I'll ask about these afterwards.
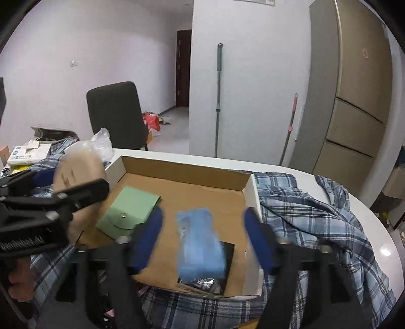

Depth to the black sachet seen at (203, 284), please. 12.1 centimetres
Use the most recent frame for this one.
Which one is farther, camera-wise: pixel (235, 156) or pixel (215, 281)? pixel (235, 156)
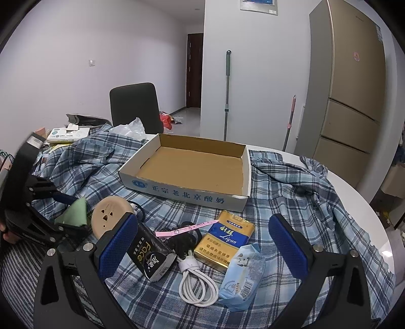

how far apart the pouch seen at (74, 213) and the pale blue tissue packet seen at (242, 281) 26.1 centimetres
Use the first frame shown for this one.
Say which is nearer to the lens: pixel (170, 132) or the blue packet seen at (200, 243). the blue packet seen at (200, 243)
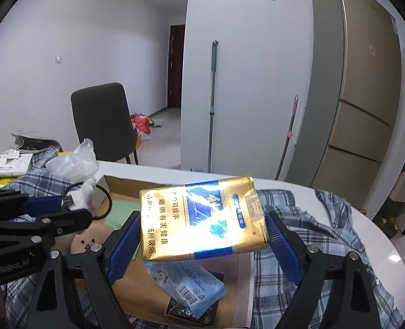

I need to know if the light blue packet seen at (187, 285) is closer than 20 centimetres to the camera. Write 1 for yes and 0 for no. 1
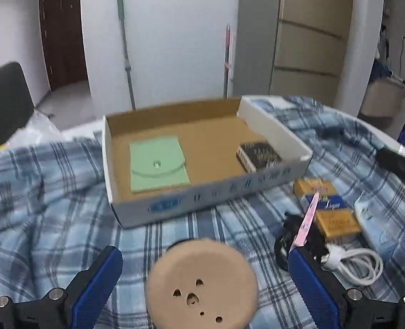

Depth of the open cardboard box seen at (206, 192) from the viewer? 21.2 centimetres
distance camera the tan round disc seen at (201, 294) 13.0 centimetres
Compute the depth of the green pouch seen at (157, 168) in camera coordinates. 26.7 centimetres
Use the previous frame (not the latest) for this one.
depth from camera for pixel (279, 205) 28.4 centimetres
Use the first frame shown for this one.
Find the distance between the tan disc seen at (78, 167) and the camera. 11.2 centimetres
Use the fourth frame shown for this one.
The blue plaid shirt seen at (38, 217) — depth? 19.2 centimetres
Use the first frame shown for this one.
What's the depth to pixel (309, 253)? 6.1 centimetres
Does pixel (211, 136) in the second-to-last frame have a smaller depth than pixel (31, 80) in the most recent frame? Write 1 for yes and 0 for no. 1
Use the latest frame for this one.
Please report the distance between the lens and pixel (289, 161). 23.9 centimetres
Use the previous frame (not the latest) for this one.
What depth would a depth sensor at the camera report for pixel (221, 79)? 108.5 centimetres
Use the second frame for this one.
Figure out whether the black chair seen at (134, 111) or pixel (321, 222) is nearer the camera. pixel (321, 222)
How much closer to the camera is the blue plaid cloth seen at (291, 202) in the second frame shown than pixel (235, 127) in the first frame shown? 97.3 centimetres
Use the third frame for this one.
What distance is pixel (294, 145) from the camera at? 120.3 centimetres
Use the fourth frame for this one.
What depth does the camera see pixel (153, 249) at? 18.7 centimetres
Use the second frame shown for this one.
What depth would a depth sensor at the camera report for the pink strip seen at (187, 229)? 18.8 centimetres
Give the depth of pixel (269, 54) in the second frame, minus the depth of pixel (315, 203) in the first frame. 74.3 centimetres
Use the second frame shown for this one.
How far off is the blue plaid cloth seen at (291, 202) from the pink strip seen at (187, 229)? 21.6 centimetres
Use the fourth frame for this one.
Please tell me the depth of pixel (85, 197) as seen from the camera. 23.6 centimetres
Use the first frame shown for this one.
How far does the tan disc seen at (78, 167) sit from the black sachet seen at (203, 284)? 16.2 centimetres
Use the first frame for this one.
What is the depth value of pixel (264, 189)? 27.2 centimetres
